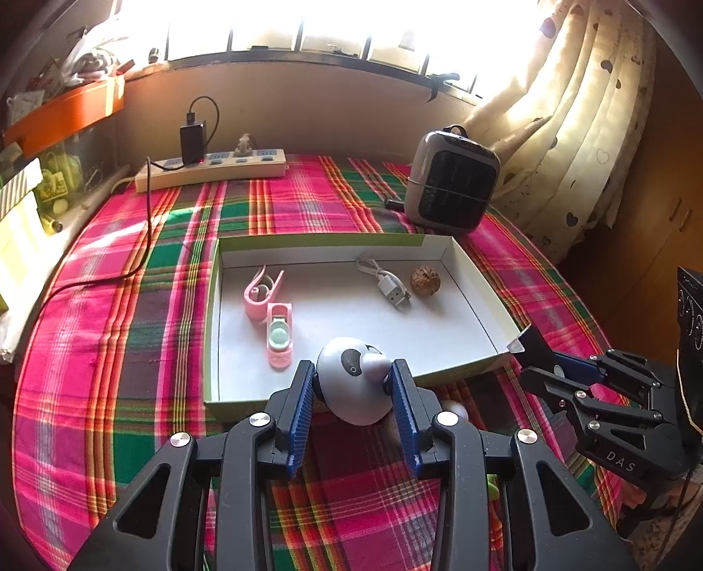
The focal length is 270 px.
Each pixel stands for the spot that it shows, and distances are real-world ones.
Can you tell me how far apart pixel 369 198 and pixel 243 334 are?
28.4 cm

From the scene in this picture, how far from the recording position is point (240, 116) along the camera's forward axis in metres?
0.419

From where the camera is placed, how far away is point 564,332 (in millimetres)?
271

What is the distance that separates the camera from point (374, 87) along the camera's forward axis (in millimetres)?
434

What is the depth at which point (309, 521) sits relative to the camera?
0.115 metres

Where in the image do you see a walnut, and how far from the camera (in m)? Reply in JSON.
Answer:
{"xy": [425, 281], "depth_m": 0.242}

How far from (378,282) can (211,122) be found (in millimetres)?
482

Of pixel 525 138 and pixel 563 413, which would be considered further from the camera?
pixel 525 138

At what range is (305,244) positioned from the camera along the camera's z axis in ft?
0.779

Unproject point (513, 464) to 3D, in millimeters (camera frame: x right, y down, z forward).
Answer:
(48, 49, 59)

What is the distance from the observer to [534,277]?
1.118ft

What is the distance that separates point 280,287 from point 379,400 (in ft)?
0.485

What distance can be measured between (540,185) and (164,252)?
34.38 inches

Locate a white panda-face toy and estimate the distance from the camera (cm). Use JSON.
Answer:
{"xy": [351, 377], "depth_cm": 10.9}

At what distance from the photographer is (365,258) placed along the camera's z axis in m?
0.259

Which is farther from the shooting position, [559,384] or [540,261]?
[540,261]

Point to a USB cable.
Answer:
(387,286)

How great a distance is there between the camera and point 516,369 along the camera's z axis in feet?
0.716

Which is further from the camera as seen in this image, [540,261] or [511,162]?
[511,162]

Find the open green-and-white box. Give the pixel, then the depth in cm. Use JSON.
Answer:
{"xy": [211, 333], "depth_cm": 15.9}

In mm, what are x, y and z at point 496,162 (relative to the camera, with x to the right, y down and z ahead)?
(186, -175, 279)
